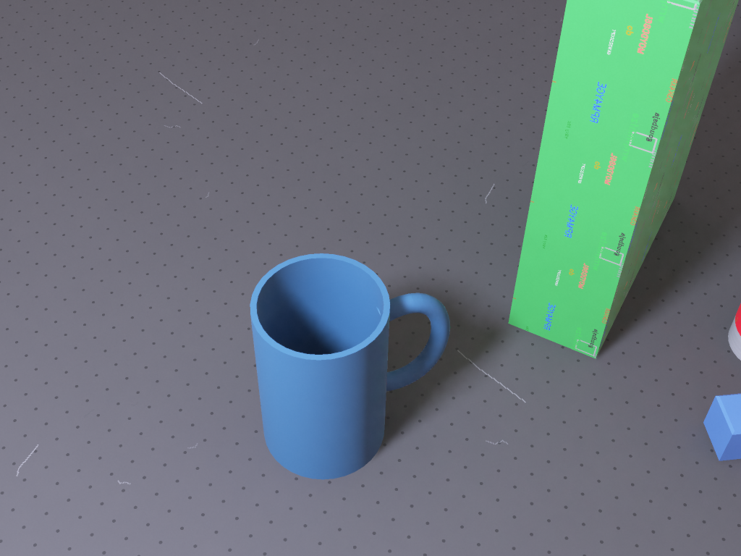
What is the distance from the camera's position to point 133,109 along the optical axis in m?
0.730

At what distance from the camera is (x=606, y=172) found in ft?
1.610

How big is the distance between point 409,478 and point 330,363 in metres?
0.106

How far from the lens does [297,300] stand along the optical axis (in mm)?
514

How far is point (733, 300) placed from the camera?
61.7 cm

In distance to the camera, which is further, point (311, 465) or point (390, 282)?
point (390, 282)

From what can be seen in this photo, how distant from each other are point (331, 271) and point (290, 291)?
23 millimetres

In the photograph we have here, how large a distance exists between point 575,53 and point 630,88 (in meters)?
0.029

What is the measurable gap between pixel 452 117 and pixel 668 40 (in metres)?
0.309

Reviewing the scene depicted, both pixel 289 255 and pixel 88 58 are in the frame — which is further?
pixel 88 58

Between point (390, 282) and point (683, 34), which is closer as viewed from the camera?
point (683, 34)

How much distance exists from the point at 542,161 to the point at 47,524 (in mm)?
307

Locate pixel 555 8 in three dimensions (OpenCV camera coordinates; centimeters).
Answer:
(15.0, -21.9, 82.5)

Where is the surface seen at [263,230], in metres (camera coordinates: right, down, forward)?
(-0.068, -0.030, 0.651)

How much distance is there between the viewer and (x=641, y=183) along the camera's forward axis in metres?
0.485

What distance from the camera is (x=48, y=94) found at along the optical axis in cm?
74.0

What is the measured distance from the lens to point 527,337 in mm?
595

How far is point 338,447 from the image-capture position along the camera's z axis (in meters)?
0.509

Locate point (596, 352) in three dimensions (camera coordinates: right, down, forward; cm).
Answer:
(12.9, 4.3, 58.1)

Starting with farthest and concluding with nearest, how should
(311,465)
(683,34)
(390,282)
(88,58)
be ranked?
(88,58) > (390,282) > (311,465) > (683,34)

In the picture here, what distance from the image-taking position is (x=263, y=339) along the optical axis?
46.3 centimetres

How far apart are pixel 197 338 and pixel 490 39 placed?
35.8cm

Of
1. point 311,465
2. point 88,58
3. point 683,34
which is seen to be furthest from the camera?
point 88,58
